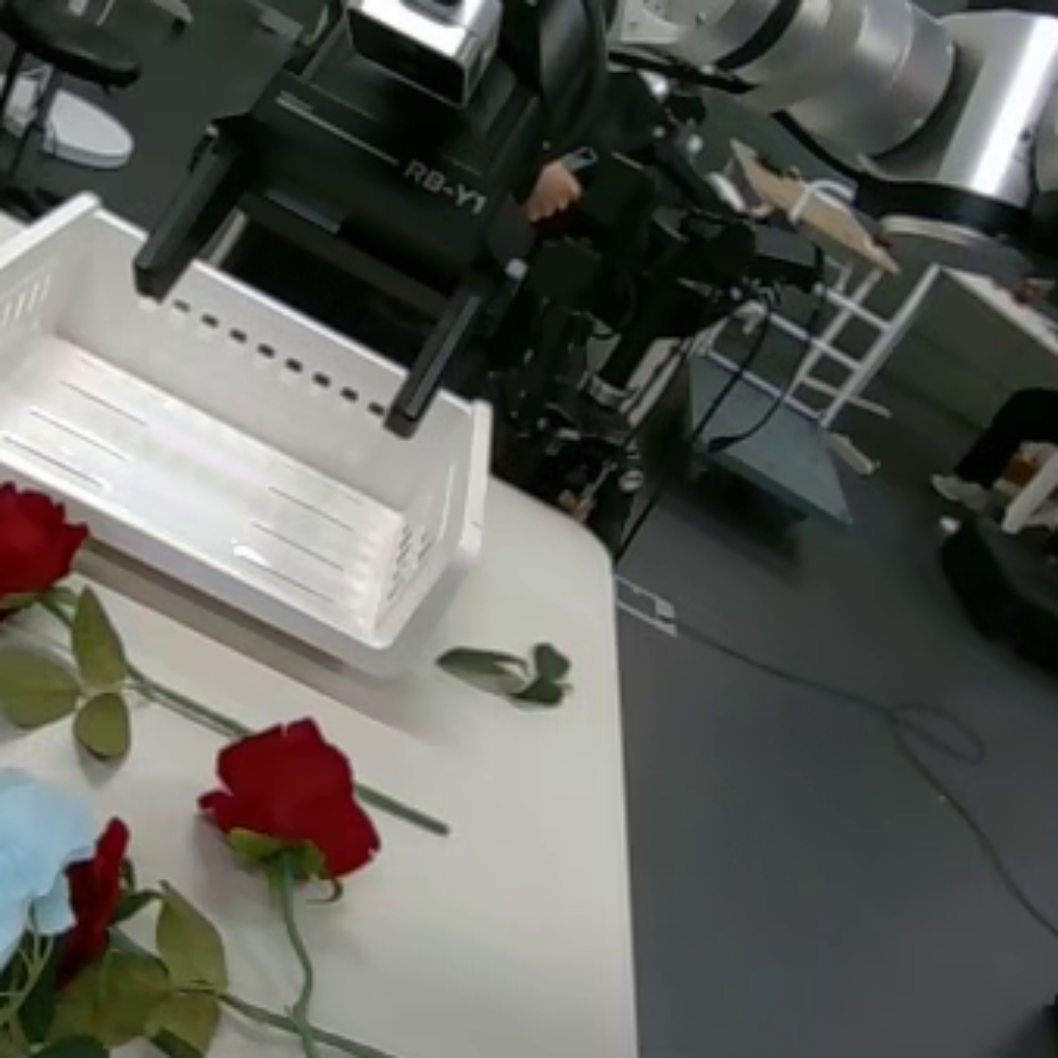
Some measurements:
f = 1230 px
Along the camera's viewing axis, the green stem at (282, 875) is 619 mm out.
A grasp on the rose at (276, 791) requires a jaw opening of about 69 mm.
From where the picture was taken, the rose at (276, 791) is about 608 mm away.
